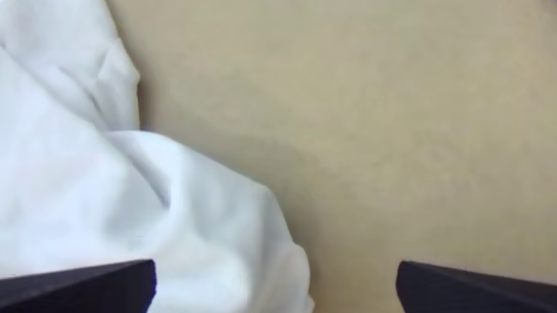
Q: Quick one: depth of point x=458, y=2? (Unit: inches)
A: Roughly 10.7 inches.
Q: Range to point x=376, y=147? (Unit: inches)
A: Roughly 9.3 inches.
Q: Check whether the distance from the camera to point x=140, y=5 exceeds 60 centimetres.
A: No.
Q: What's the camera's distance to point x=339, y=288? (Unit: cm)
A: Roughly 20.6 centimetres.
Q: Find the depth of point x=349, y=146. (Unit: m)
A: Roughly 0.238 metres.
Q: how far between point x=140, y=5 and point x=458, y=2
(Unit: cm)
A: Roughly 25.6 centimetres.
